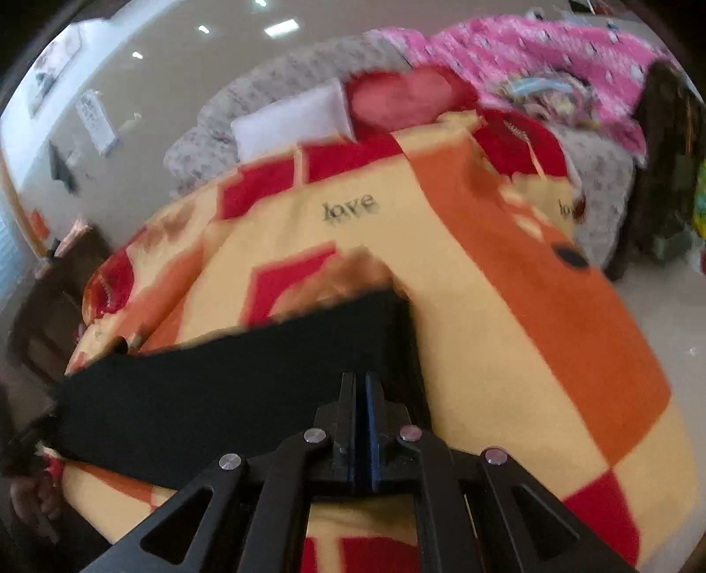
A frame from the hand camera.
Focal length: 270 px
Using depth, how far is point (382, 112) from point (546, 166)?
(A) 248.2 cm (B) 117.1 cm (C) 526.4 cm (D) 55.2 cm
D
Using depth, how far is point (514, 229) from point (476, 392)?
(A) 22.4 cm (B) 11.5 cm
B
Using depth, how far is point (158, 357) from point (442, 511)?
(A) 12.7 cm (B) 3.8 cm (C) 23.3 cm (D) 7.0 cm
C
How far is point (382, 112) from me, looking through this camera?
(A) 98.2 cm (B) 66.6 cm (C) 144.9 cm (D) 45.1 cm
B
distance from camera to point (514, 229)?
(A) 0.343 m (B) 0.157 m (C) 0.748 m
B
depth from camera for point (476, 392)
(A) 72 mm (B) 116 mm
B
